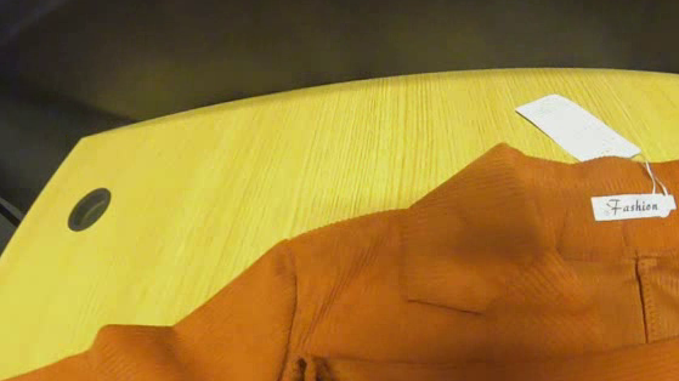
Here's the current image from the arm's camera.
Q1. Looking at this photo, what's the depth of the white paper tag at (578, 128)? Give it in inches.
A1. 9

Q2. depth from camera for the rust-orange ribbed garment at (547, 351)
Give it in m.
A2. 0.14

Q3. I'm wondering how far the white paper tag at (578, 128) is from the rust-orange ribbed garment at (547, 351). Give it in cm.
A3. 18

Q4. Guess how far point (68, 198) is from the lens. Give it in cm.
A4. 34

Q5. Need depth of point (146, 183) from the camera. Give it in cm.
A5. 31

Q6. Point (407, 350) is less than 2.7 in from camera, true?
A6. nope

